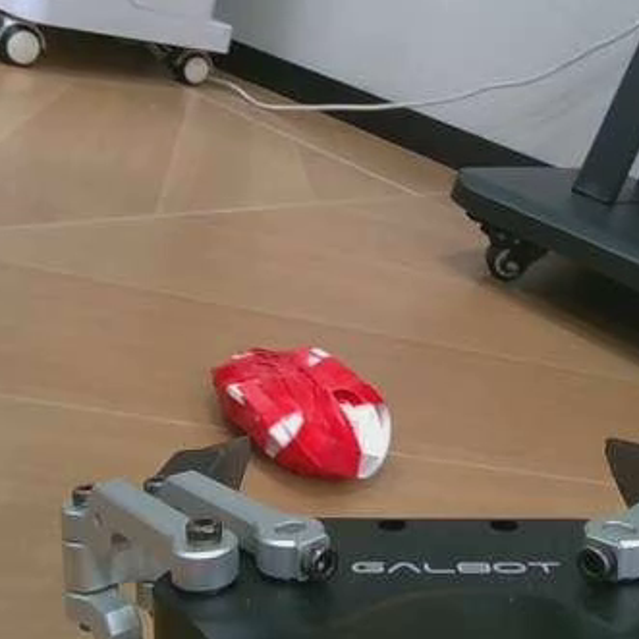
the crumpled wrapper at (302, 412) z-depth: 322 millimeters
